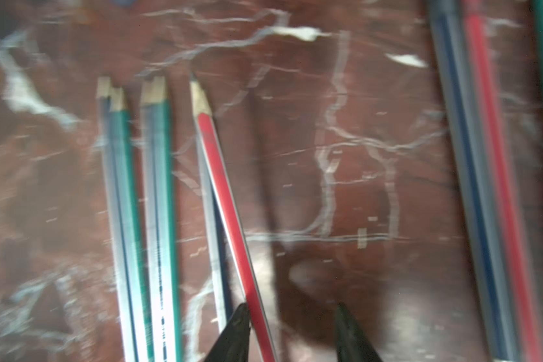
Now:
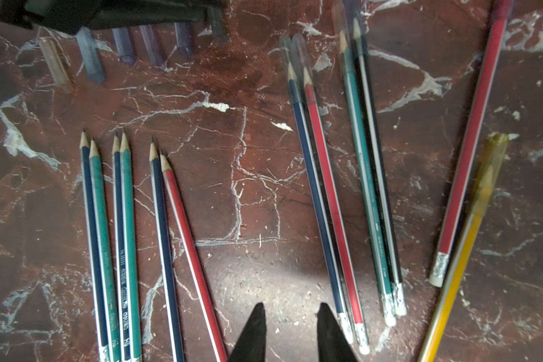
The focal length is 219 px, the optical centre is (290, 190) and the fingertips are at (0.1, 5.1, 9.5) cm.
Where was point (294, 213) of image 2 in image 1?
[421, 198]
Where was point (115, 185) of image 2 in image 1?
[146, 151]
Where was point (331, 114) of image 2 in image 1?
[499, 37]
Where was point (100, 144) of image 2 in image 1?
[128, 94]
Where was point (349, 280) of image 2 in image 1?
[523, 309]
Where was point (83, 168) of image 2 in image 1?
[102, 126]
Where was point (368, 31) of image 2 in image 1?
out of view
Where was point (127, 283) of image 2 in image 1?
[164, 286]
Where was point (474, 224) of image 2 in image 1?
out of view
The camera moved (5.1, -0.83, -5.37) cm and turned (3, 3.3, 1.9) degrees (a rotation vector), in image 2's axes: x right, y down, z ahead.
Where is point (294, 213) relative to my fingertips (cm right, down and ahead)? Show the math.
In image 1: (421, 198)
Lens distortion: small
Corrected for the turn = (421, 198) rotated by (-3, -3.3, -1.9) degrees = (405, 205)
Parallax in x = 405 - 294 = 111 px
Pixels from centre = 405 - 290 = 115 px
Depth = (focal length * move right - pixels from centre * move ahead) / parallax = (219 * 5.1 - 115 * (-5.37)) / 111 = (1116.9 - (-617.55)) / 111 = 1734.45 / 111 = 15.6 cm
Right of the camera = (x - centre x) * depth / focal length = (294 - 290) * 15.6 / 219 = 0.3 cm
Down from the camera = (y - centre y) * depth / focal length = (213 - 190) * 15.6 / 219 = 1.6 cm
From the fingertips = (right, down, depth) - fingertips = (0.3, 1.6, 15.6) - (0.1, 5.1, 9.5) = (0.2, -3.5, 6.1) cm
Between the fingers? no
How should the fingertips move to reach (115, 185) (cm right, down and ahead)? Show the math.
In image 1: (146, 151)
Lens distortion: small, but non-square pixels can throw off triangulation
Depth ~ 17.2 cm
Right of the camera = (x - centre x) * depth / focal length = (115 - 290) * 17.2 / 219 = -13.7 cm
Down from the camera = (y - centre y) * depth / focal length = (185 - 190) * 17.2 / 219 = -0.4 cm
From the fingertips = (right, down, depth) - fingertips = (-13.7, -0.4, 17.2) - (0.1, 5.1, 9.5) = (-13.8, -5.5, 7.7) cm
Between the fingers? no
